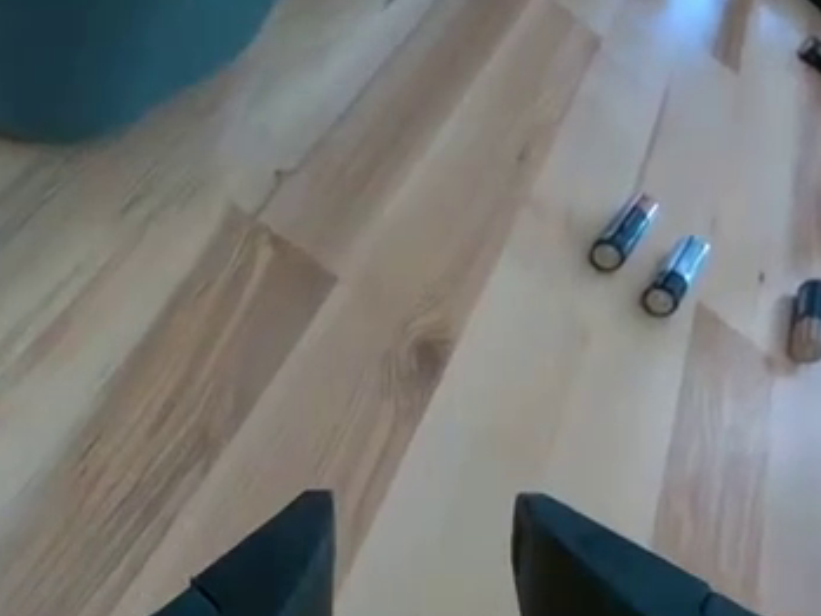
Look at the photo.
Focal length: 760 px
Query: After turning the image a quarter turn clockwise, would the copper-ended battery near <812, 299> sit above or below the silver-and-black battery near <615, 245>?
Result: Below
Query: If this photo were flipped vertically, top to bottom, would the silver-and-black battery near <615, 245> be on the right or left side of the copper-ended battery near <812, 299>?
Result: Left
